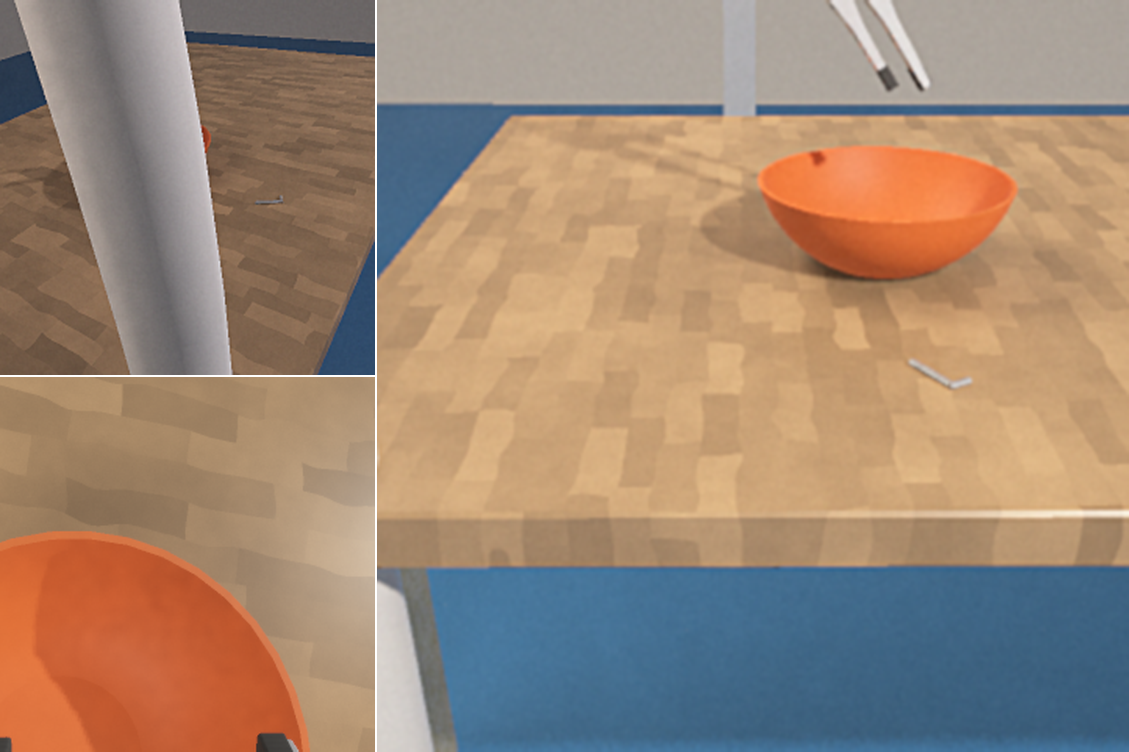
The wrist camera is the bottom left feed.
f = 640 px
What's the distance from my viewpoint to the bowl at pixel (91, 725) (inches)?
~10.7 inches
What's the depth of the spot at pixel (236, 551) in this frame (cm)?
~31.8 centimetres
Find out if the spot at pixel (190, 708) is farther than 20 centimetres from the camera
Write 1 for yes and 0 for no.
1
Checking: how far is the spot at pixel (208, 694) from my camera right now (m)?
~0.273 metres
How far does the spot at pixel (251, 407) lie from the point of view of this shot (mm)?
~340 millimetres
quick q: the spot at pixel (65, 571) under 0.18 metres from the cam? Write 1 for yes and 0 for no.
0
